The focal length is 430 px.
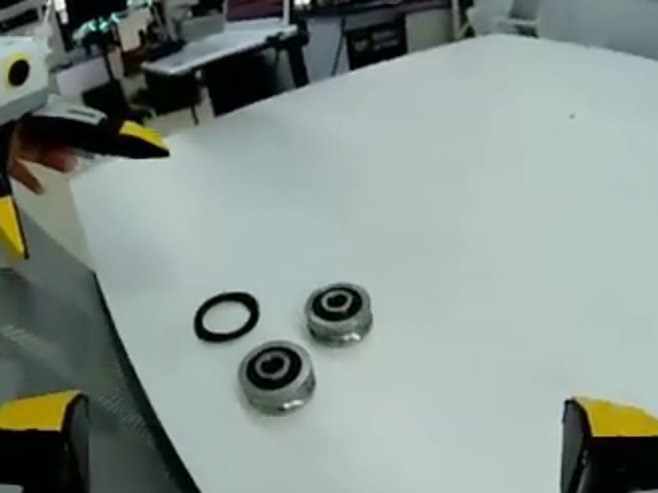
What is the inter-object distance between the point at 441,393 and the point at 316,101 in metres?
0.564

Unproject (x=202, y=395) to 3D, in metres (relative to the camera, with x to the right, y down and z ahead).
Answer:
(-0.074, 0.090, 0.236)

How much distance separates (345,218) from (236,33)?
676 millimetres

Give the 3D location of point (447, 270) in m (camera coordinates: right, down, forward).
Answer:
(0.084, 0.018, 0.295)

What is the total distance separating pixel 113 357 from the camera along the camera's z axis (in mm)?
283

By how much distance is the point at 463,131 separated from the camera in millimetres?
490

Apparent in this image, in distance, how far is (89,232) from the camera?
0.415 m

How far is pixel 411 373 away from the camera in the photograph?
0.757 ft

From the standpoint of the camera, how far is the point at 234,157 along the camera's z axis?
520 millimetres

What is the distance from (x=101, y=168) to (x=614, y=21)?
1.399 metres

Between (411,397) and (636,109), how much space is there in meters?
0.567

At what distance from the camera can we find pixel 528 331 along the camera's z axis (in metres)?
0.238

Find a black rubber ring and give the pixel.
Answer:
(226, 316)

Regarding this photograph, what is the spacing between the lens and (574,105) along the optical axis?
525 millimetres

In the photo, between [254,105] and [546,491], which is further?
[254,105]

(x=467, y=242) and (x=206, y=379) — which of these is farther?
(x=467, y=242)

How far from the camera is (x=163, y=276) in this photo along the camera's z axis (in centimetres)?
33.5

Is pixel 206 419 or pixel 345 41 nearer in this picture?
pixel 206 419
